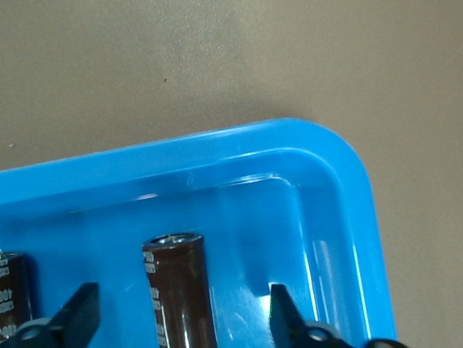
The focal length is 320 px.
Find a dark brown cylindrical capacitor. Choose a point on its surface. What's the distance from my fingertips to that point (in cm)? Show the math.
Where the fingertips would meet: pixel (183, 303), depth: about 16.4 cm
Dark brown cylindrical capacitor: pixel (174, 257), depth: about 13.7 cm
Ahead = object depth - fingertip depth = 13.7 - 16.4 = -2.7 cm
Right of the fingertips: about -0.2 cm
Down from the fingertips: about -3.0 cm
Distance = sqrt(ahead^2 + right^2 + down^2) = sqrt((-2.7)^2 + (-0.2)^2 + (-3.0)^2) = 4.0 cm
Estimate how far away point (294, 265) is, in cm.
16.5
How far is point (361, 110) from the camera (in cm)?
16.5
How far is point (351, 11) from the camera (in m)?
0.164
